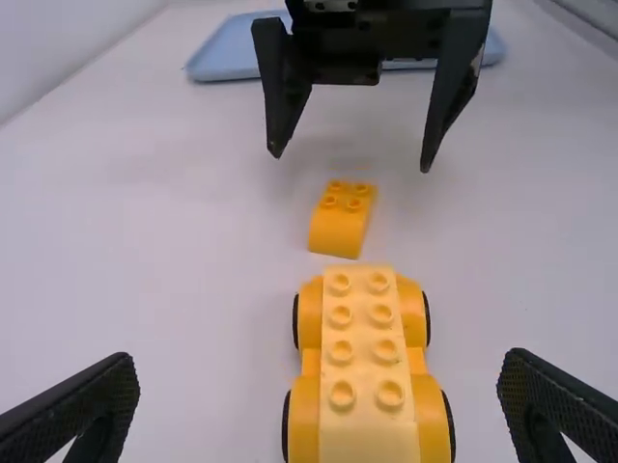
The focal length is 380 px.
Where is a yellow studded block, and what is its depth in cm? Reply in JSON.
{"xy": [342, 214], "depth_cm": 22.4}
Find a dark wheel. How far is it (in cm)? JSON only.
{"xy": [286, 402], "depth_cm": 14.5}
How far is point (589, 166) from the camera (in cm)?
27.5
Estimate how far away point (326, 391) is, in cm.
12.9
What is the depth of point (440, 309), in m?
0.197
